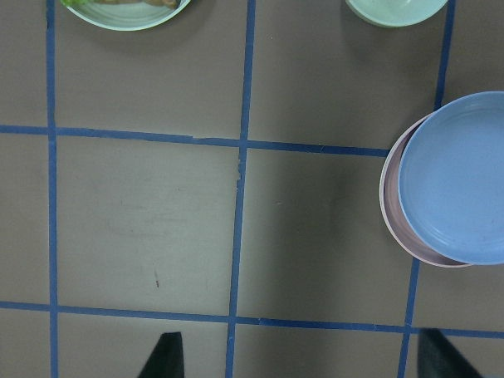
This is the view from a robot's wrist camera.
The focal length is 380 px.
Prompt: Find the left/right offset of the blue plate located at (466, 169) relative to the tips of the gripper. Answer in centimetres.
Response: It comes to 23.7 centimetres to the right.

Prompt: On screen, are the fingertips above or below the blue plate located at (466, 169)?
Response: The fingertips appear below the blue plate located at (466, 169) in the 2D image.

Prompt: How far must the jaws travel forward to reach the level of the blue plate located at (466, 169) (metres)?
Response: Roughly 0.330 metres ahead of the tips.

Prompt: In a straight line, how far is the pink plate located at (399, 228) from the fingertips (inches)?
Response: Roughly 14.0 inches.

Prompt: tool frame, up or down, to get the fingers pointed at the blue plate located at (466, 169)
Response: Move up.

